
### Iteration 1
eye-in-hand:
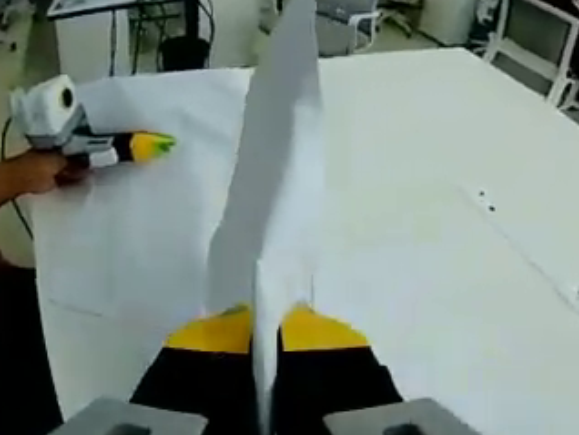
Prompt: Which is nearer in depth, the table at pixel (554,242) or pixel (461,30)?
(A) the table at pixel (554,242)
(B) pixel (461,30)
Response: A

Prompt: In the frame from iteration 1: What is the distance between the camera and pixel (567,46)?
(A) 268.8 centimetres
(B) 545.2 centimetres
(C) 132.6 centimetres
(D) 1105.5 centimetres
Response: C


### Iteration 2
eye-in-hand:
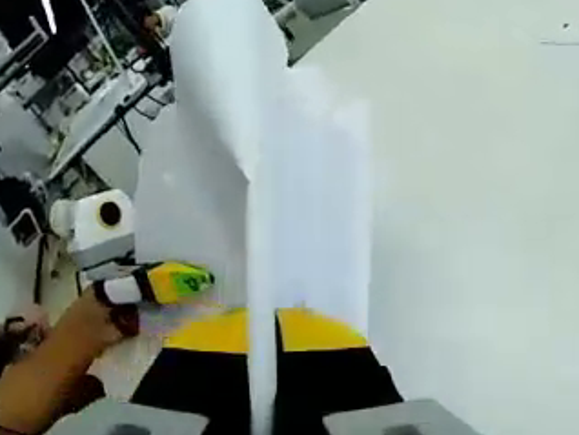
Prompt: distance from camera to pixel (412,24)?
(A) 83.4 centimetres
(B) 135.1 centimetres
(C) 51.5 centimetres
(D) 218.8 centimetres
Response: C


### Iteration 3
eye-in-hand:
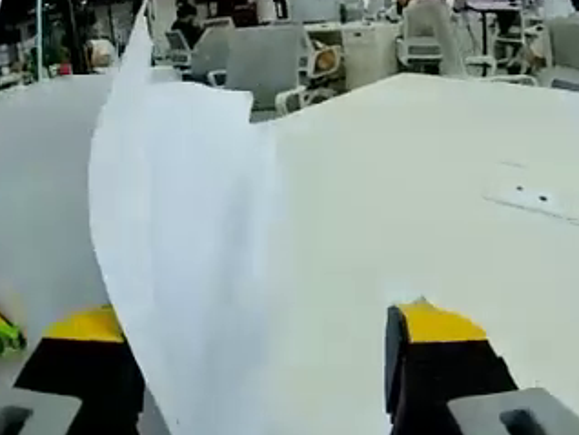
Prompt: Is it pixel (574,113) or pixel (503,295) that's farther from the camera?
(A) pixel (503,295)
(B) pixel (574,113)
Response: B

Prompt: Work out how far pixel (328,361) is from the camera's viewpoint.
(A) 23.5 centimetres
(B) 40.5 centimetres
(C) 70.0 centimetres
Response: A

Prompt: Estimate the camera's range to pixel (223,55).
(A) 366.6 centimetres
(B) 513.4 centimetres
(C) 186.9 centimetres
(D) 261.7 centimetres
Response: D


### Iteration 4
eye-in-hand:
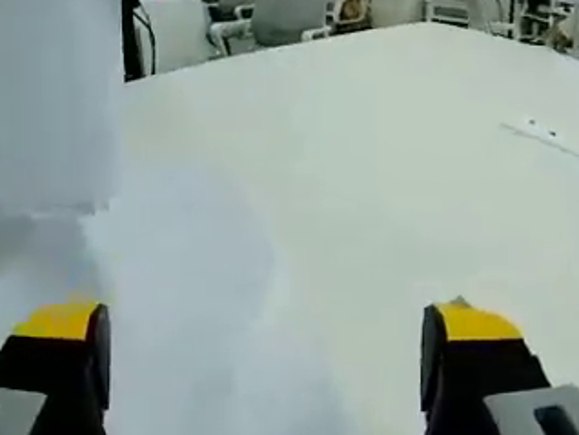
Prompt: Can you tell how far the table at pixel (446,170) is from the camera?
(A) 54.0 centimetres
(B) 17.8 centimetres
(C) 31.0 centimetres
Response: C

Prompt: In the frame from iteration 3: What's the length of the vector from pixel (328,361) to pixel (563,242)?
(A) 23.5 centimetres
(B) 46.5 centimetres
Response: A

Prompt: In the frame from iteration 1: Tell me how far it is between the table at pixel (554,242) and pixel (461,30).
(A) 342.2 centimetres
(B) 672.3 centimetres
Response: A

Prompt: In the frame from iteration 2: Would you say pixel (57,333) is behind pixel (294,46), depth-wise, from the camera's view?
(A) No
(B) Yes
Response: A

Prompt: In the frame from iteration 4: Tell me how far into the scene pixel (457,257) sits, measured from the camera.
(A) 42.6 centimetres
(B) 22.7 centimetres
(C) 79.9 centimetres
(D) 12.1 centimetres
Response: B

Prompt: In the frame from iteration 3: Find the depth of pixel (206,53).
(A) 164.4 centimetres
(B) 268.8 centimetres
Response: B

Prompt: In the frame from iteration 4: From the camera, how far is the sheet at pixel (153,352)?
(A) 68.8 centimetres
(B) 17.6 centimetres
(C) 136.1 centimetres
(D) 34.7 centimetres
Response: B

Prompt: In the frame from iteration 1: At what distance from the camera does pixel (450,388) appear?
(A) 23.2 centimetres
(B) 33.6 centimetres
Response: B

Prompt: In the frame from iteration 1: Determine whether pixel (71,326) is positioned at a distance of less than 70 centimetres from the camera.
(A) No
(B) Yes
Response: B

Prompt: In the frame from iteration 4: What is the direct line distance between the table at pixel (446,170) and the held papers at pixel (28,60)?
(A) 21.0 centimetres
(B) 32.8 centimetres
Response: B

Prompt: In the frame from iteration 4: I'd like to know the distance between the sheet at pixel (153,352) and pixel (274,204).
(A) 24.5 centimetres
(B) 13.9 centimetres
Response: B

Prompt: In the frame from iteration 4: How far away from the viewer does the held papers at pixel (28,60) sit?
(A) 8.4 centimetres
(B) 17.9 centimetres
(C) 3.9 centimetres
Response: B

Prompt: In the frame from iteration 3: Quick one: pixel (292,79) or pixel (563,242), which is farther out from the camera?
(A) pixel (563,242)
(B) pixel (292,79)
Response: B

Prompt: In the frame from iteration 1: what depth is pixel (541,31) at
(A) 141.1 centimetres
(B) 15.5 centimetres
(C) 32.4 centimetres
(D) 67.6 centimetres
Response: A

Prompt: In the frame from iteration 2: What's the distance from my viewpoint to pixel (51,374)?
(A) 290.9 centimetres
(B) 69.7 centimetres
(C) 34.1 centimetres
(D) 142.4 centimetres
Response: C

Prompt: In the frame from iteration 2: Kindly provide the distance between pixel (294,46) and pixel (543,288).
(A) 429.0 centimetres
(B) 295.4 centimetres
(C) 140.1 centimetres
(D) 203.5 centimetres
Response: D

